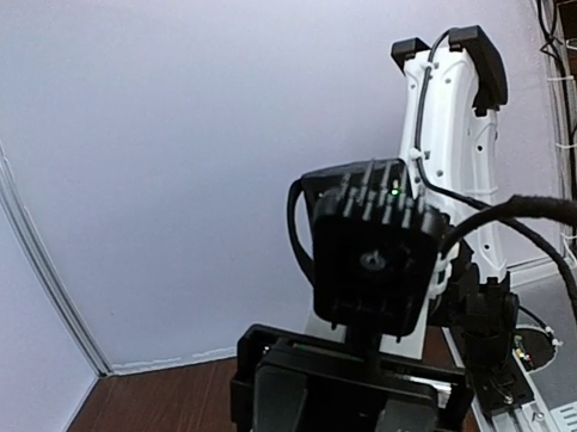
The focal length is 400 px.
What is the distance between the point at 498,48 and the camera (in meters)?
0.543

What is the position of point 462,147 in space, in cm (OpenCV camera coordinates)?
(14.5, -6.0, 31.4)

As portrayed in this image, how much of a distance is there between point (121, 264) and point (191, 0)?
0.498m

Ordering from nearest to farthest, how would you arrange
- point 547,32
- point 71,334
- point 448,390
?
1. point 448,390
2. point 547,32
3. point 71,334

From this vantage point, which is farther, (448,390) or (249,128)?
(249,128)

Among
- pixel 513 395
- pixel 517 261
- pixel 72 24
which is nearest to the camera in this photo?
pixel 513 395

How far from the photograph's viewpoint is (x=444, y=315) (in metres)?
0.265

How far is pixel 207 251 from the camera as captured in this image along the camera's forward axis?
711 millimetres

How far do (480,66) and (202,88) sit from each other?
42.9 cm

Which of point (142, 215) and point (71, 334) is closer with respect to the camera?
point (142, 215)

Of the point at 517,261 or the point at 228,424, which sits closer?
the point at 228,424

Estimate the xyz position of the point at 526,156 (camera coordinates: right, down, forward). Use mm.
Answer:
(396, -108, 593)

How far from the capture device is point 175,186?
0.677 metres

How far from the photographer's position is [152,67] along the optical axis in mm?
613

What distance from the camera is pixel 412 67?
13.75 inches

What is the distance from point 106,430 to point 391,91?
0.746 m

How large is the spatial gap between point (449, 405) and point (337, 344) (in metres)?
0.055

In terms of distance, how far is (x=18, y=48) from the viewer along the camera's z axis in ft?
2.023

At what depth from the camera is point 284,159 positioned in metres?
0.642

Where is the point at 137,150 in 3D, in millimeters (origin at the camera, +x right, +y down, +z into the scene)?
(-260, -116, 662)

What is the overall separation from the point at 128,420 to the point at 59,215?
1.369 feet

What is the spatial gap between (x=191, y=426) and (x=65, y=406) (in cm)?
34.0

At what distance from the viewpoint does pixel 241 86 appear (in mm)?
612
